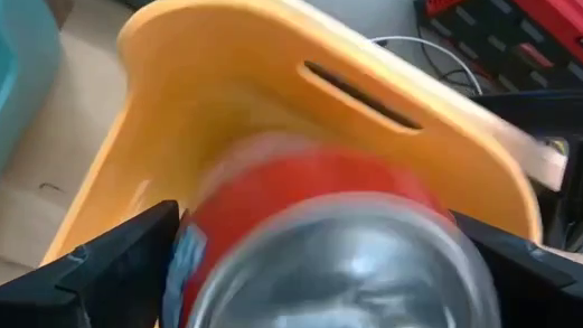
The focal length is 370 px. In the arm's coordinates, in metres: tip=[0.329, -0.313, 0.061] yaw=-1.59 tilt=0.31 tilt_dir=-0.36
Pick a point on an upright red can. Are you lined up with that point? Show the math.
Upright red can: at (330, 260)
Where the gripper would land: (301, 219)
Offset right in the image: about -0.005 m (measured in the arm's xy plane; from this camera angle, the point appears right of the landing spot)
Offset up in the image: about 0.005 m (measured in the arm's xy plane; from this camera angle, the point appears below the landing spot)
Image right, in the arm's axes = (cos(yaw), sin(yaw)) = (cos(-1.59), sin(-1.59)) = (-0.019, -1.000)
Image up, in the arm's axes = (-sin(yaw), cos(yaw)) = (1.000, -0.019)
Move = offset right * image right + offset up * image up = -0.005 * (-0.019, -1.000) + 0.005 * (1.000, -0.019) = (0.005, 0.005) m
New position = tip + move = (0.329, -0.313) + (0.005, 0.005) = (0.334, -0.308) m
Distance to move = sqrt(0.005^2 + 0.005^2) = 0.007 m
Lined up (within 0.02 m)? 0.007 < 0.02, so yes
